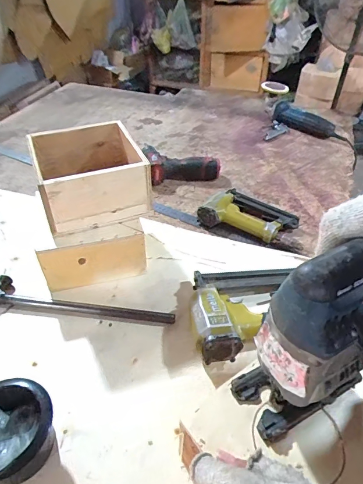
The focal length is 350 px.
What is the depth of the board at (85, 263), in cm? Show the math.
Edges: (42, 272), (146, 252)
Physical span across the view ≈ 17.1 cm
Apparent span = √((146 - 42)² + (272 - 252)²) = 106 px
Distance = focal length × physical span / apparent span = 350 × 17.1 / 106 = 56.5 cm
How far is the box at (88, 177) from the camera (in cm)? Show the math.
Edges: (38, 186), (149, 163)
Physical span across the view ≈ 19.2 cm
Apparent span = √((149 - 38)² + (186 - 163)²) = 113 px
Distance = focal length × physical span / apparent span = 350 × 19.2 / 113 = 59.5 cm
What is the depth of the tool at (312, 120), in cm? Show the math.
Edges: (274, 107), (345, 140)
Physical span across the view ≈ 24.7 cm
Apparent span = √((345 - 274)² + (140 - 107)²) = 78 px
Distance = focal length × physical span / apparent span = 350 × 24.7 / 78 = 110.8 cm
